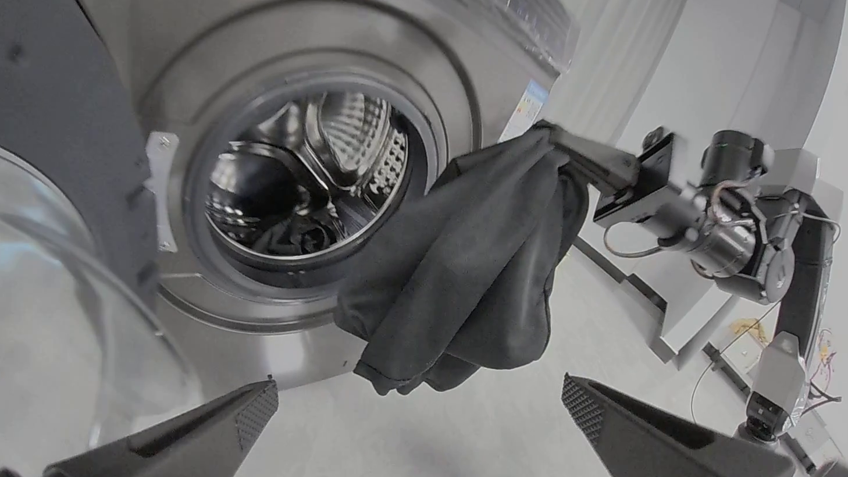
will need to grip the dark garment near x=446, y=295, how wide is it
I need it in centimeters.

16.6 cm.

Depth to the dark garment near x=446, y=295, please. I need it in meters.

0.231 m.

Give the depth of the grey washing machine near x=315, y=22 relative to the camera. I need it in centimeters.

22.5 cm.

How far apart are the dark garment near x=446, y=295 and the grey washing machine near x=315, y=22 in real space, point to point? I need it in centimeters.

25.8 cm.

